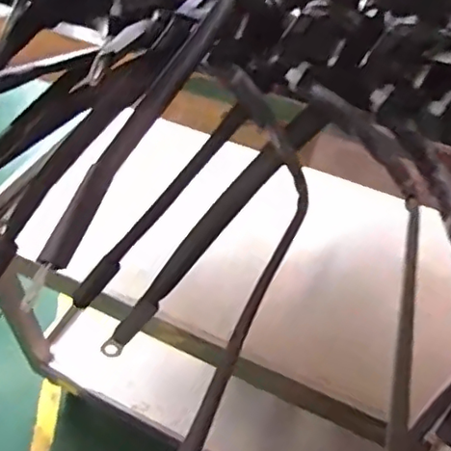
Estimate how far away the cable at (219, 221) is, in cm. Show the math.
Edge pixels: (317, 112), (102, 349)
Physical span ~ 24.3 cm
Apparent span = sqrt((317 - 102)**2 + (349 - 112)**2) = 320 px
Focal length ~ 570 px
Depth = focal length * physical span / apparent span = 570 * 24.3 / 320 = 43.3 cm
